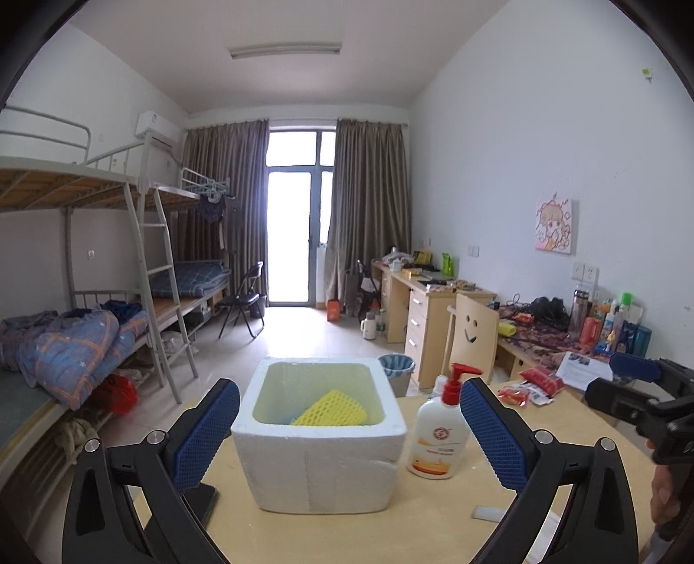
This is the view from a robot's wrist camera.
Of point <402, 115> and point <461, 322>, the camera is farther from point <402, 115>.
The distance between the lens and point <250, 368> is 2.07 m.
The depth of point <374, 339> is 2.83 m.
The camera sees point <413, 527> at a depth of 0.25 m.
